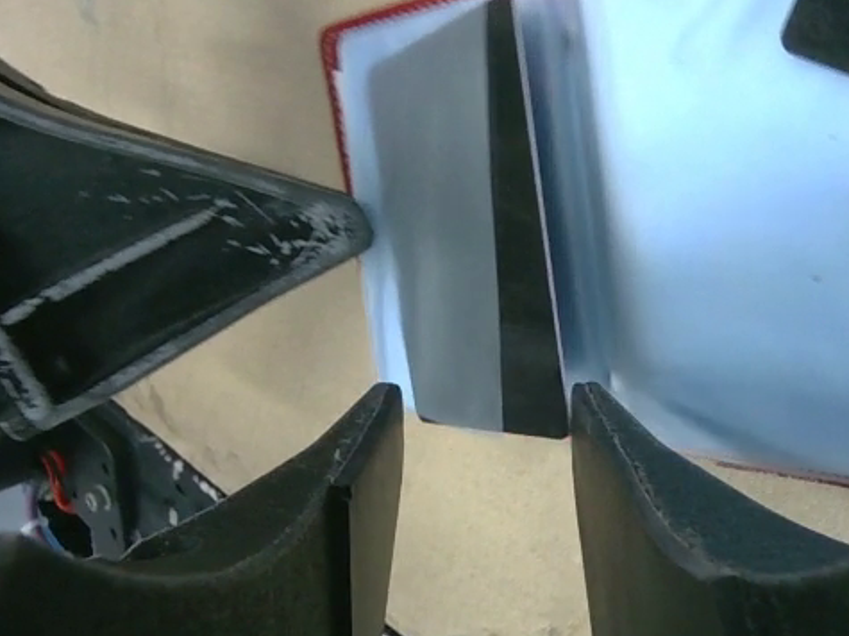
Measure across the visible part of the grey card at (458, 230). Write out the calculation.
True size ≈ 8.8 cm
Opposite edges: (431, 33), (487, 430)
Size in pixels = sqrt((487 - 431)^2 + (430 - 33)^2) = 401 px
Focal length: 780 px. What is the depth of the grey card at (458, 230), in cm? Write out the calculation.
Distance from the camera = focal length * true size / size in pixels = 780 * 8.8 / 401 = 17.1 cm
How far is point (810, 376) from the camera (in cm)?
13.7
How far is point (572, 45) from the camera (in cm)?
14.9
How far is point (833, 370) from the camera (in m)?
0.13
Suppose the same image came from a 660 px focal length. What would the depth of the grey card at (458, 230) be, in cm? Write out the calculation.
Distance from the camera = focal length * true size / size in pixels = 660 * 8.8 / 401 = 14.5 cm
